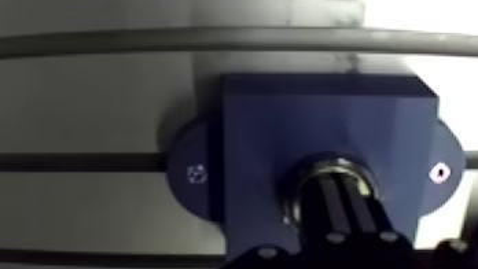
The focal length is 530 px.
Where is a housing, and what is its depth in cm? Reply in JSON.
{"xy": [269, 121], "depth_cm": 17.5}
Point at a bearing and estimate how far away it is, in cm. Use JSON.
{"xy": [328, 168], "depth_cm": 17.8}
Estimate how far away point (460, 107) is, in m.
0.200
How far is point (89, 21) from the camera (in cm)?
18.3
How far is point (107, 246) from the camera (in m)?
0.226
